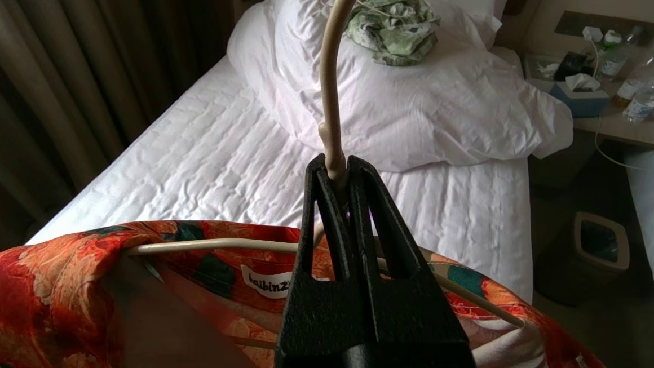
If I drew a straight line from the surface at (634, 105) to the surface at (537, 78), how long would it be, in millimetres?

349 millimetres

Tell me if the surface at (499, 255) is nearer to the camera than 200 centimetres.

yes

